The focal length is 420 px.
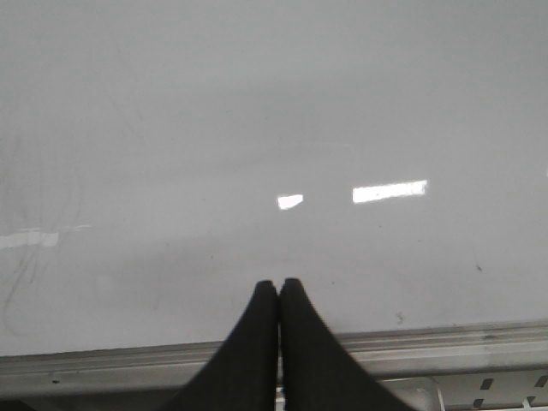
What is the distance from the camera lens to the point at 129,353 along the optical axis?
8.03 inches

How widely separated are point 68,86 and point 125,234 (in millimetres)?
74

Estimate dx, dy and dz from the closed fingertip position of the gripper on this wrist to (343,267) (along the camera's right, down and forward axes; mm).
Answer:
(30, 1, 74)

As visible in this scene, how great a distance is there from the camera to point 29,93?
19.9cm

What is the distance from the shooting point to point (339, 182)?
0.19 meters

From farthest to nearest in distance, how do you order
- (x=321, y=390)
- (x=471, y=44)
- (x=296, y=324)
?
1. (x=471, y=44)
2. (x=296, y=324)
3. (x=321, y=390)

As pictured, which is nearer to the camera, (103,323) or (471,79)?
(471,79)

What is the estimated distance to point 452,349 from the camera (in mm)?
187

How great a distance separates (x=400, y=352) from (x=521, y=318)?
0.178 feet

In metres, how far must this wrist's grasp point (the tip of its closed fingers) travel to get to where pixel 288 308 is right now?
0.03

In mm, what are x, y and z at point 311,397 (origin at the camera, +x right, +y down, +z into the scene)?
(5, 30, 63)

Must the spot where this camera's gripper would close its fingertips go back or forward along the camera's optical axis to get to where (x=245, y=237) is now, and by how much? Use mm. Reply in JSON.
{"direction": "forward", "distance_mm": 77}

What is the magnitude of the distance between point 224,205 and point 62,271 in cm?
8.6

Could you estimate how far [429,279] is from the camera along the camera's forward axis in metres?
0.19

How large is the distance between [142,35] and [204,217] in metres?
0.09

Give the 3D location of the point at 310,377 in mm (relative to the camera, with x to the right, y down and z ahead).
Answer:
(5, 30, 69)

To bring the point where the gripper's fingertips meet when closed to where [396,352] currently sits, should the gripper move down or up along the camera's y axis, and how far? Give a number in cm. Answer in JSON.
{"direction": "down", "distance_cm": 3.8}

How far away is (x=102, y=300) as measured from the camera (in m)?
0.20

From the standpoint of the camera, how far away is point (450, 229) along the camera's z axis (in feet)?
0.61

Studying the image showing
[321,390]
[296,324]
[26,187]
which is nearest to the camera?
[321,390]

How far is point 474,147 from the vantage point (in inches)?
7.15

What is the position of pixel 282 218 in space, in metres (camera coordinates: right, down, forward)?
(0.003, 0.010, 0.192)

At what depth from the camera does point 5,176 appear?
0.668 ft

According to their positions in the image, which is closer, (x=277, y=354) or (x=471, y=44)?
(x=277, y=354)

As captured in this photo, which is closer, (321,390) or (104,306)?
(321,390)

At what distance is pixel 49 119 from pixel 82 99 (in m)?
0.02
